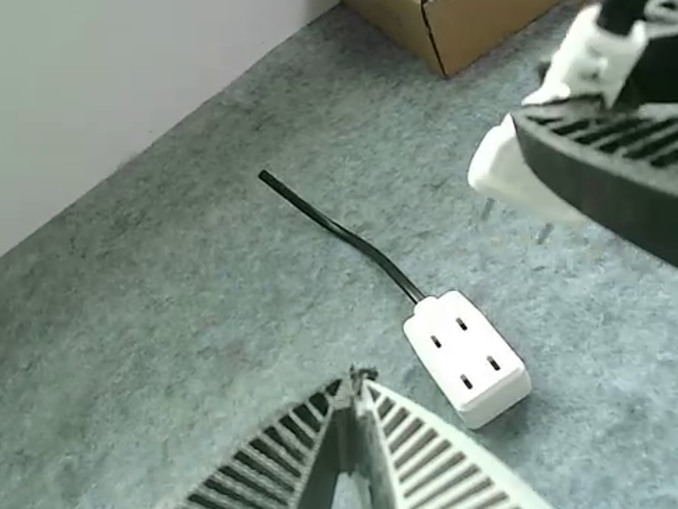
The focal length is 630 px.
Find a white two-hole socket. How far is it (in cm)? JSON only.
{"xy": [477, 369], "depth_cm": 23.0}
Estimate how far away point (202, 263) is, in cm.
35.3
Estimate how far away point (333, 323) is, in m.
0.293
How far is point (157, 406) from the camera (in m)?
0.305
